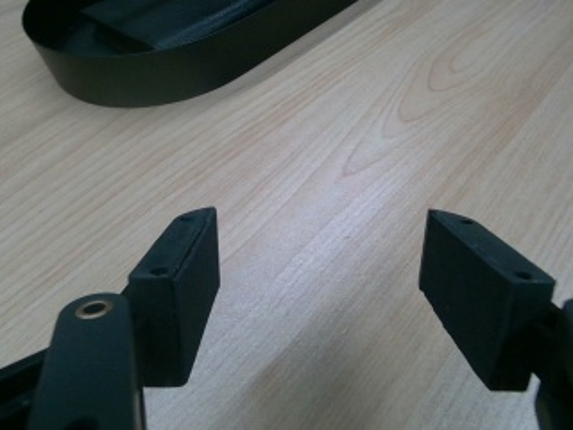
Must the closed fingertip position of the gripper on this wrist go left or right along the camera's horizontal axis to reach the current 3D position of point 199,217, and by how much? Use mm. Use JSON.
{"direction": "left", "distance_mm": 30}

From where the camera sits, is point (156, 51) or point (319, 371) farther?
point (156, 51)

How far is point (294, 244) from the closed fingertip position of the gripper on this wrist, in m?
0.040

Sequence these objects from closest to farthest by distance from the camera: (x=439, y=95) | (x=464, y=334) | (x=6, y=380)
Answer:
(x=6, y=380), (x=464, y=334), (x=439, y=95)

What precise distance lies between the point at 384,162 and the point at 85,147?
149 mm

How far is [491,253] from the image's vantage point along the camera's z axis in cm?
7.7

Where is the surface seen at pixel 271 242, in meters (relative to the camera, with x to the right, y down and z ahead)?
(-0.006, 0.011, 0.154)

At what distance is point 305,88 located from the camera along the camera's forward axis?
0.214 meters

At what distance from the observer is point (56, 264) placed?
0.507ft

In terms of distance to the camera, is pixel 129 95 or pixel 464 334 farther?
pixel 129 95

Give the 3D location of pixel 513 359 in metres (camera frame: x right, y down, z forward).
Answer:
(0.042, 0.027, 0.072)

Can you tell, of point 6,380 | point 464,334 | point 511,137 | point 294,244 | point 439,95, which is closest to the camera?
point 6,380

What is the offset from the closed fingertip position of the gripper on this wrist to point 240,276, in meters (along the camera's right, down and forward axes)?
(-0.026, 0.016, 0.033)

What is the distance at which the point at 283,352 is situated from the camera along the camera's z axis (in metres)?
0.128

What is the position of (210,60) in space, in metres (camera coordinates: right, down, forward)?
(-0.041, -0.082, 0.206)

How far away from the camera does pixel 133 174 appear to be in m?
0.183

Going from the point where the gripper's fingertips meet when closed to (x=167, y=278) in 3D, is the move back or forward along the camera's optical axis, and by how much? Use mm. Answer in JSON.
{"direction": "back", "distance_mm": 45}

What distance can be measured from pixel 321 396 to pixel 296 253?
52 millimetres

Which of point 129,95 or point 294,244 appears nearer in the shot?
point 294,244

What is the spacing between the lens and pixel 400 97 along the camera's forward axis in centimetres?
20.2

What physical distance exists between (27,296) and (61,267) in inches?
0.60

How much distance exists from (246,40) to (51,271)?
151mm

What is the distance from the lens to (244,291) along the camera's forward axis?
14.2cm

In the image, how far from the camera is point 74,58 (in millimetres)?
197

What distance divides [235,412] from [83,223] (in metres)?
0.104

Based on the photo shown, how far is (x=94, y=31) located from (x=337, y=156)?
20.2 centimetres

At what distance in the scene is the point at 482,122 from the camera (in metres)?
0.186
